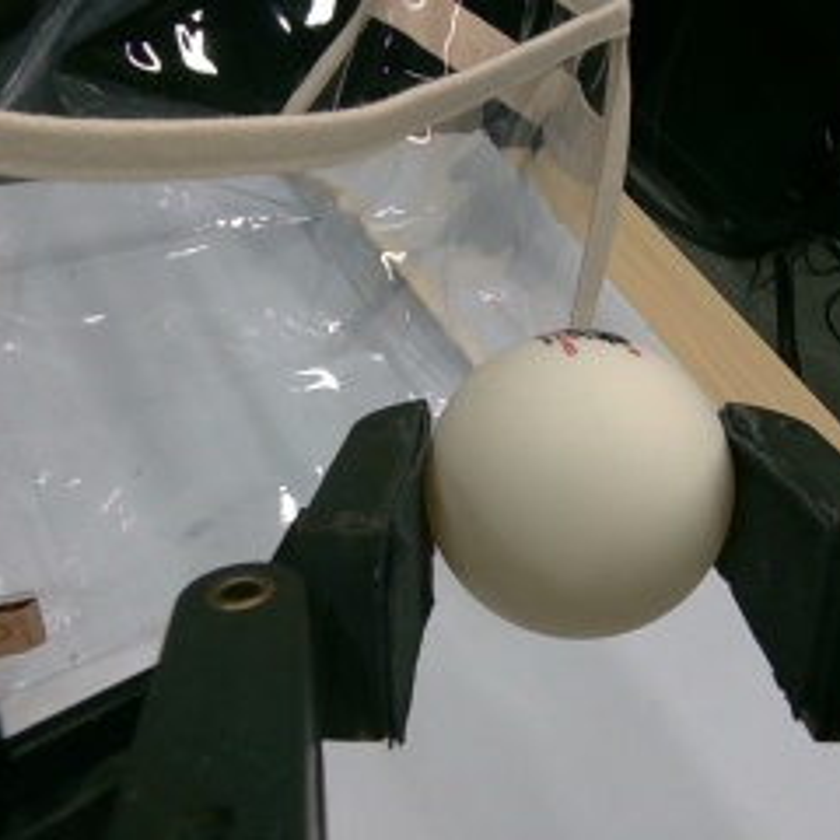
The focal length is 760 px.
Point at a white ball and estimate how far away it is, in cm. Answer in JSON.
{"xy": [526, 495], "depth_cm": 7.8}
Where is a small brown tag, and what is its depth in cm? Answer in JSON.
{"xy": [5, 624], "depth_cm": 22.6}
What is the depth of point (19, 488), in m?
0.30
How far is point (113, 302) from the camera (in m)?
0.37
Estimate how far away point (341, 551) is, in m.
0.07
